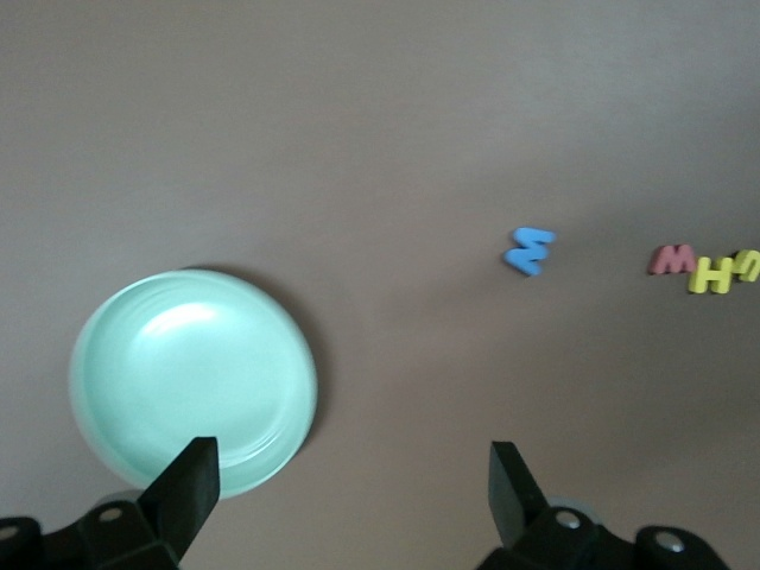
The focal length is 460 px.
Q: How close are the fingertips to the mint plate @ (194,378), distance-wise (centimeters)? Round it. Format: JSON
A: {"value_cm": 29}
